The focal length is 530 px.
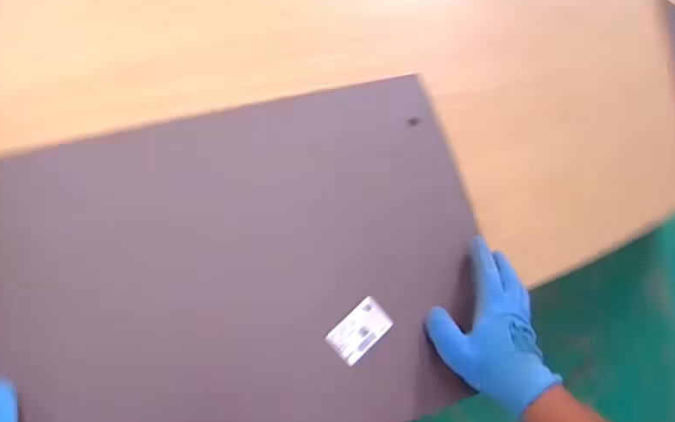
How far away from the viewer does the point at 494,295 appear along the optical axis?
20.48 inches

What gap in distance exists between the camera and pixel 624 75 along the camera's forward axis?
725 millimetres

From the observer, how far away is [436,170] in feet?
2.022

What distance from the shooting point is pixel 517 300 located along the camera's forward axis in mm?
521

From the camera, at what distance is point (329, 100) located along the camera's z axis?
2.009 ft

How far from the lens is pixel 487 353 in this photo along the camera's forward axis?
48.0cm

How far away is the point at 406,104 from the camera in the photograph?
628 millimetres
